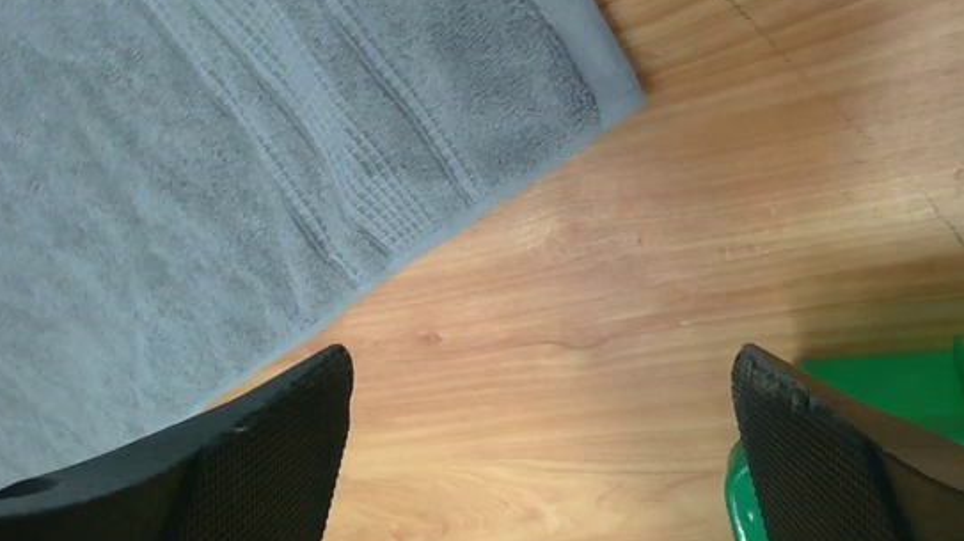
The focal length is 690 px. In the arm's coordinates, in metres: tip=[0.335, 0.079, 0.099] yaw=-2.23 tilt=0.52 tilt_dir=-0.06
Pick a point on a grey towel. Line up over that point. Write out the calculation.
Grey towel: pixel (277, 66)
Where the gripper would land: (623, 229)
Gap right in the image ≈ -0.120 m
Gap up in the image ≈ 0.046 m
Image right, in the arm's axes = (cos(yaw), sin(yaw)) = (cos(-2.23), sin(-2.23)) = (-0.612, -0.790)
Image up, in the arm's axes = (-sin(yaw), cos(yaw)) = (0.790, -0.612)
Move = gap right × image right + gap up × image up = -0.120 × (-0.612, -0.790) + 0.046 × (0.790, -0.612) = (0.110, 0.067) m
Goal = tip + move = (0.335, 0.079) + (0.110, 0.067) = (0.445, 0.146) m
Length of the move = √(0.110² + 0.067²) = 0.129 m
Already lined up (within 0.02 m)? 0.129 ≥ 0.02, so no
